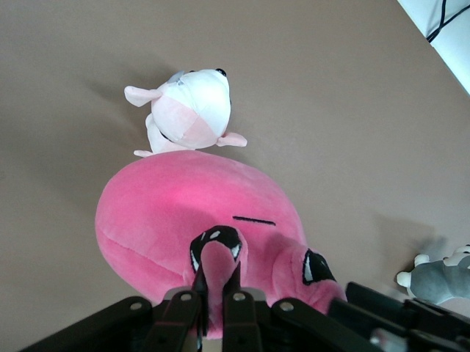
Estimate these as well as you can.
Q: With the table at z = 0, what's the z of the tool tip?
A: 14.8 in
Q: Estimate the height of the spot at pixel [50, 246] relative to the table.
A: 0.0 in
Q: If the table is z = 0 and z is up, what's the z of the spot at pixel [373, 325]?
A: 15.2 in
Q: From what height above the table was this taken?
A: 20.4 in
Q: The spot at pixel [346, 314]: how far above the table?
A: 14.8 in
